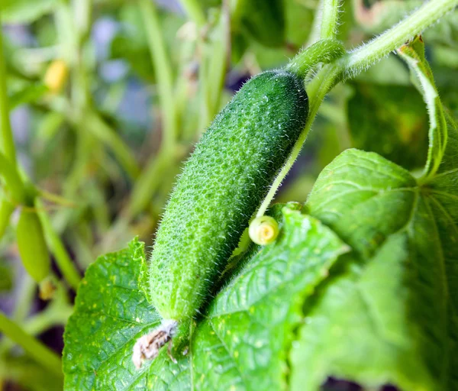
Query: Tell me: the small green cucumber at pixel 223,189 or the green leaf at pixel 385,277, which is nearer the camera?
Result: green leaf
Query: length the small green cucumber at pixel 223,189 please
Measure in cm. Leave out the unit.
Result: 9.5
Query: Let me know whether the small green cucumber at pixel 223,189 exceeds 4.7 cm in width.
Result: nope
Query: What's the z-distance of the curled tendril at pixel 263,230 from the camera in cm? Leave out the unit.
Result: 23.2
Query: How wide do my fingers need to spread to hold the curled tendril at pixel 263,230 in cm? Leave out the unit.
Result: 1.0
